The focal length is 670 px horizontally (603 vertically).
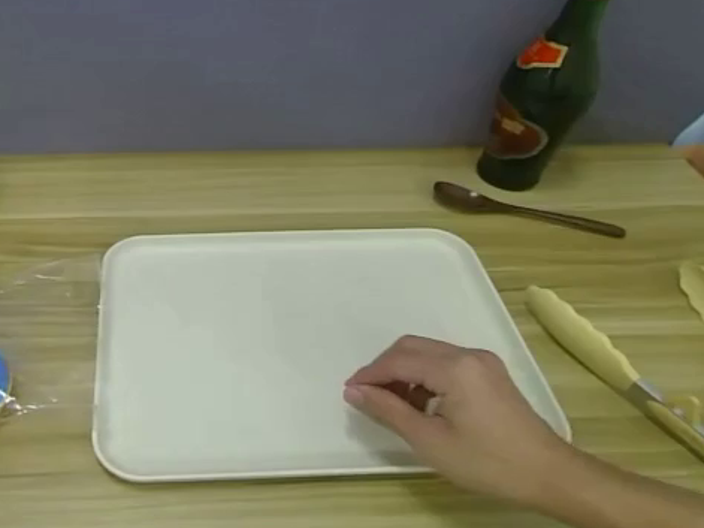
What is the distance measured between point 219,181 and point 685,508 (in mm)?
420

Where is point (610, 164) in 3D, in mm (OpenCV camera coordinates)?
(249, -114, 754)

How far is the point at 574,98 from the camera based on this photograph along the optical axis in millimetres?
612

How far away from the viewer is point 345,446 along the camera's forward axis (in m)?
0.457

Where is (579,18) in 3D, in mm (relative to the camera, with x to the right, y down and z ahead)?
(177, -217, 573)

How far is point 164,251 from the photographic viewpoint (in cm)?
53.2

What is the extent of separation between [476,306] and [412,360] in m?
0.136

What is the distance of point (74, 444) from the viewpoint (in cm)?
42.6

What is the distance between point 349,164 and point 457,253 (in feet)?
0.525

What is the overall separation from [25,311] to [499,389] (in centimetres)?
32.3

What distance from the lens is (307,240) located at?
57.0cm

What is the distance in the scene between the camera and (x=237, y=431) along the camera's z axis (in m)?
0.450

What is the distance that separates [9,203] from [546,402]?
0.456 metres

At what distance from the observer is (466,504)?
461mm

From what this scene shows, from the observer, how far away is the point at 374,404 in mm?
435

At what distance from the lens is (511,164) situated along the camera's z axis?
0.676 meters

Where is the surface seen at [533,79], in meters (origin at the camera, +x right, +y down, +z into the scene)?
(0.149, -0.173, 0.607)
